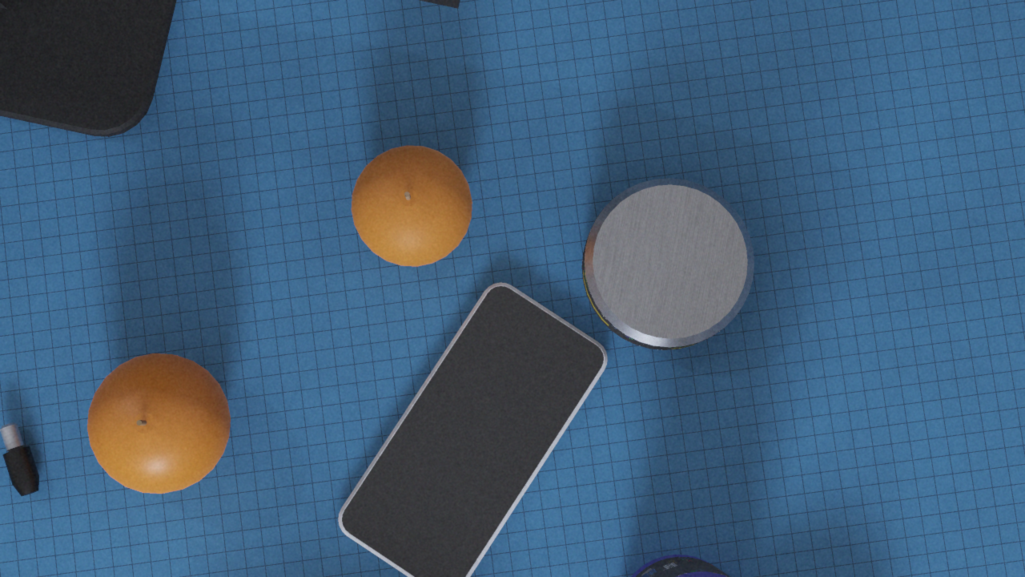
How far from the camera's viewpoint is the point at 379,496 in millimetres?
779

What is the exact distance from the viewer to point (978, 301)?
797 mm

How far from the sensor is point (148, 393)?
731 mm

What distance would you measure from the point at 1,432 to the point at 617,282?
322 mm

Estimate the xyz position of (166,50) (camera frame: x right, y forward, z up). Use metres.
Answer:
(-0.182, 0.809, 0.125)

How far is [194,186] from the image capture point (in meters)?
0.80

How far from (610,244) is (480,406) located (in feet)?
0.35

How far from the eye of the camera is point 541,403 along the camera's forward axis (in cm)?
78.4

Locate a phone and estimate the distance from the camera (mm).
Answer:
(473, 437), 782 mm

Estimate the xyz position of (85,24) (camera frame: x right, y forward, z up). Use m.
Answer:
(-0.223, 0.800, 0.137)

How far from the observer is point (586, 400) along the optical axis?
0.79 metres

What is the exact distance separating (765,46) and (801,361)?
6.56 inches

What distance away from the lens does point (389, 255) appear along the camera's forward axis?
76.0 cm

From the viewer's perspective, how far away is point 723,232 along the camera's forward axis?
2.510 ft

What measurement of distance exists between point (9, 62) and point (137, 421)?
214 mm
